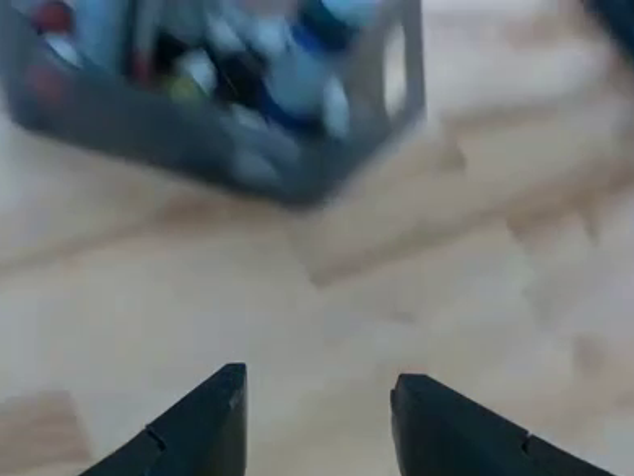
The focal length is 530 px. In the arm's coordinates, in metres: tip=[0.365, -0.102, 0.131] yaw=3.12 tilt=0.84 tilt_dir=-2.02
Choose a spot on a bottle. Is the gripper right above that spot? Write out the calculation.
Bottle: at (288, 99)
Spot straight below the gripper: (172, 451)
Error right in the picture ≈ 0.040 m
Error up in the picture ≈ 0.176 m
Picture right, in the arm's axes = (cos(yaw), sin(yaw)) = (cos(3.12), sin(3.12)) = (-1.000, 0.022)
Picture up, in the arm's axes = (-sin(yaw), cos(yaw)) = (-0.022, -1.000)
Move = error right · picture right + error up · picture up = 0.040 · (-1.000, 0.022) + 0.176 · (-0.022, -1.000) = (-0.044, -0.175) m
Target = tip + move = (0.365, -0.102) + (-0.044, -0.175) = (0.321, -0.277) m
Distance to move = √((-0.044)² + (-0.175)²) = 0.180 m
Lined up (within 0.02 m)? 0.180 ≥ 0.02, so no
